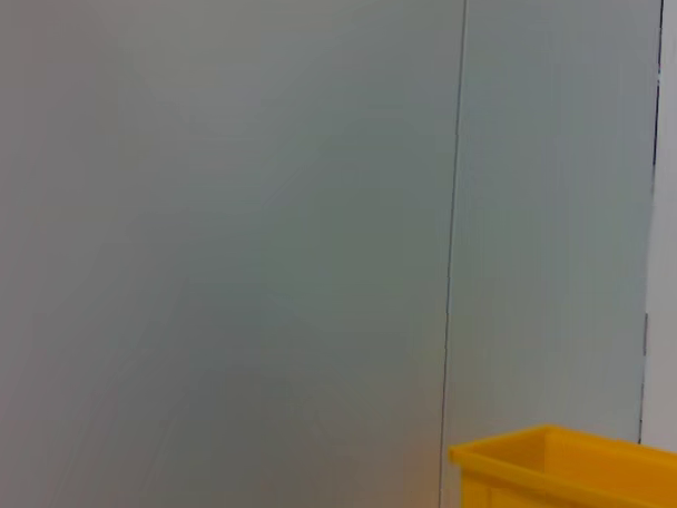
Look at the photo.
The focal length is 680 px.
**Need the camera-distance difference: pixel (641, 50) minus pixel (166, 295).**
About 0.449 m.

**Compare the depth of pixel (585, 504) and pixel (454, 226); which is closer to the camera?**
Pixel (585, 504).

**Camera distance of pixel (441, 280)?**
About 0.582 m.

